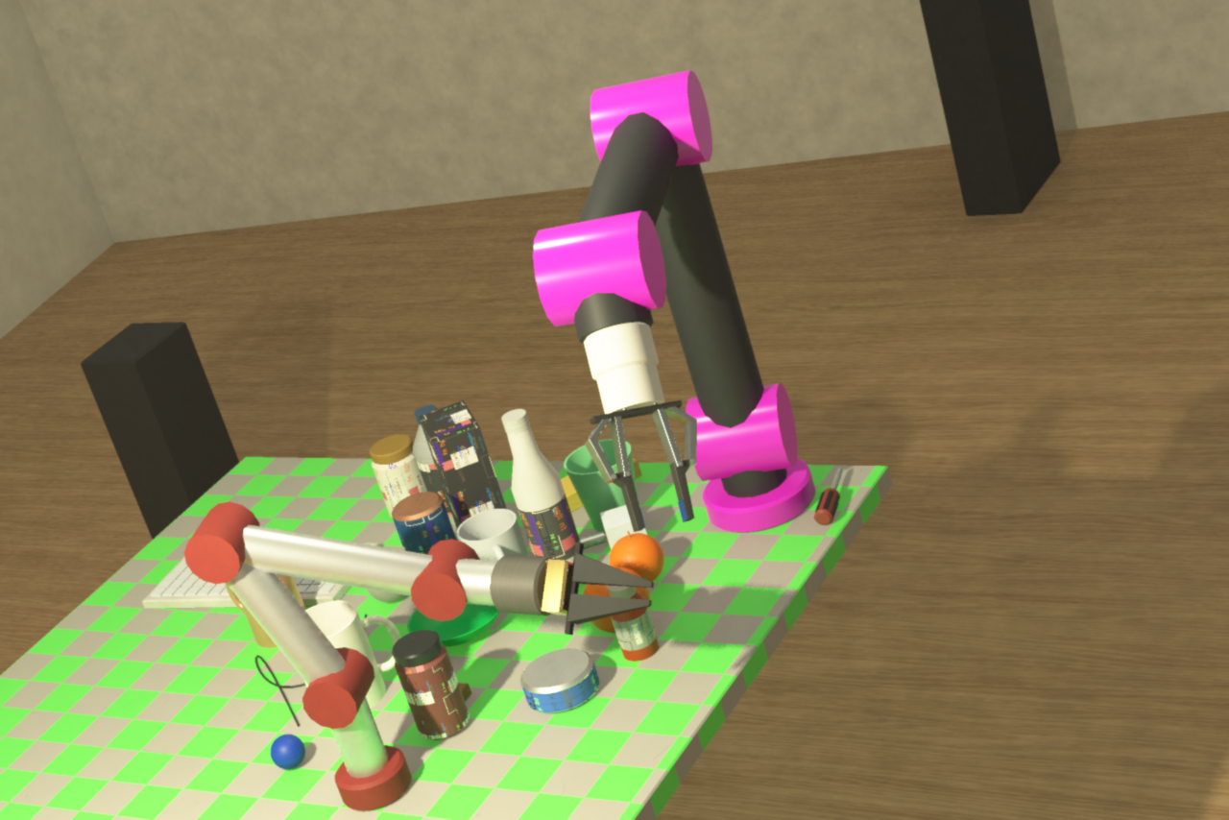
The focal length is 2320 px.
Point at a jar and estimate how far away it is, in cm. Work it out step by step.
Pixel: (430, 685)
Endpoints: (411, 633), (449, 737)
Size in the image = sqrt((449 - 411)^2 + (737 - 633)^2) = 111 px
Real size: about 12.4 cm
Depth = focal length * real size / size in the image = 2320 * 12.4 / 111 = 259.2 cm
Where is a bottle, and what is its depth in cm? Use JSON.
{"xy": [634, 627], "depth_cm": 261.2}
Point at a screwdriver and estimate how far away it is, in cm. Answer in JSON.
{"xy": [829, 502], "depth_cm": 279.1}
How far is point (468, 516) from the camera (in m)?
2.918
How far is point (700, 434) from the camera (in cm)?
279.5
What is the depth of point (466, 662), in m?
2.732
